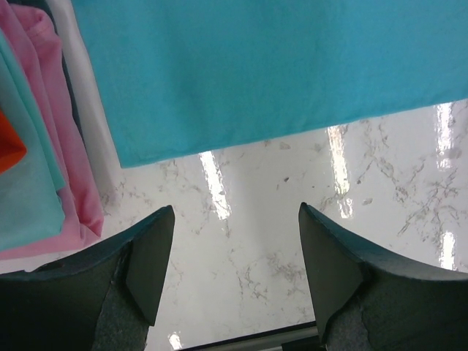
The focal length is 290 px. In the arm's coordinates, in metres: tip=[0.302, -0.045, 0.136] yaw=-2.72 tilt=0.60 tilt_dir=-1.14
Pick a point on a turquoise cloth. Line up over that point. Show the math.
Turquoise cloth: pixel (197, 76)
Going straight down, the gripper lands at: (237, 158)
Offset right in the image ≈ -0.033 m
Offset up in the image ≈ 0.074 m
Image right, in the arm's axes = (cos(yaw), sin(yaw)) = (cos(-2.72), sin(-2.72)) = (-0.912, -0.409)
Image up, in the arm's axes = (-sin(yaw), cos(yaw)) = (0.409, -0.912)
Move = offset right × image right + offset up × image up = -0.033 × (-0.912, -0.409) + 0.074 × (0.409, -0.912) = (0.060, -0.054) m
Target = tip + move = (0.302, -0.045) + (0.060, -0.054) = (0.362, -0.099) m
Length of the move = √(0.060² + (-0.054)²) = 0.081 m
Lined up to begin with (within 0.02 m)? 0.081 ≥ 0.02, so no
